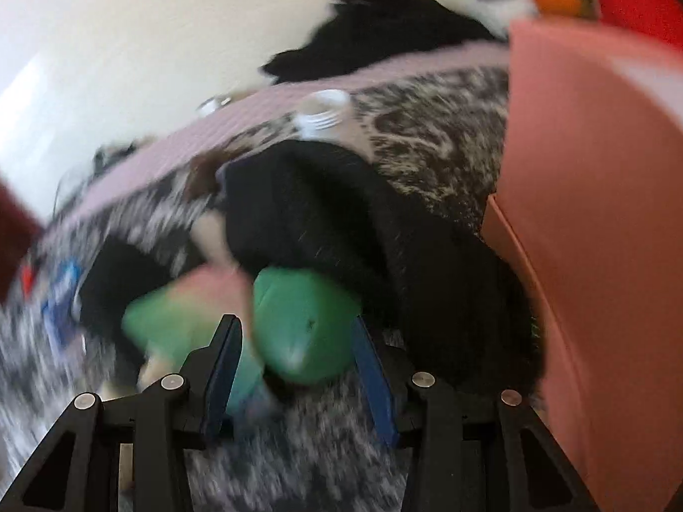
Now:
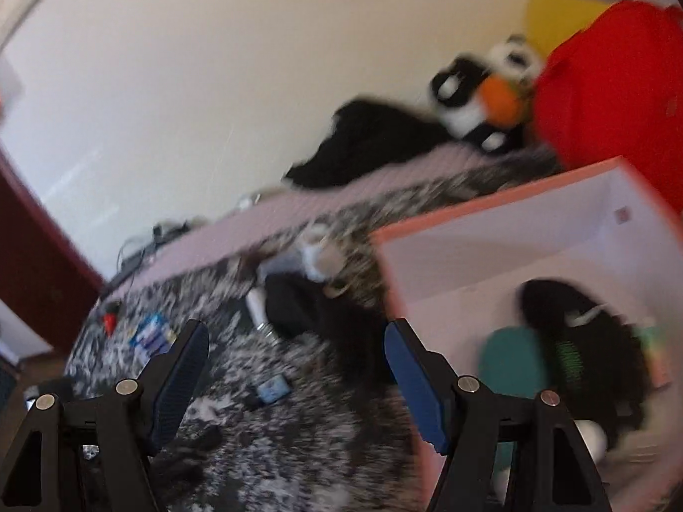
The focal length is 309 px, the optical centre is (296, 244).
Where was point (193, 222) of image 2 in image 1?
[142, 140]
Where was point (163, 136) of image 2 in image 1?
[106, 32]
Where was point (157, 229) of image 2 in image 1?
[99, 155]
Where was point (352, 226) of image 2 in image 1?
[378, 110]
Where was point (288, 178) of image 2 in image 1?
[269, 72]
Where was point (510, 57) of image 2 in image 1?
out of view
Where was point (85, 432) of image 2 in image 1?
on the gripper
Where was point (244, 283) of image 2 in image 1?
[196, 202]
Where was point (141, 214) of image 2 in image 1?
[80, 139]
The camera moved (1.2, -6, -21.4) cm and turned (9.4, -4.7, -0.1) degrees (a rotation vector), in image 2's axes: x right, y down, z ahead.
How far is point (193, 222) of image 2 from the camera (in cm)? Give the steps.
Match in image 1: (142, 140)
Lens distortion: too large to triangulate
Depth by eye ~ 86.8 cm
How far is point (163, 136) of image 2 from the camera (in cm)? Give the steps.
Match in image 1: (106, 32)
Lens distortion: too large to triangulate
Depth by eye ~ 70.5 cm
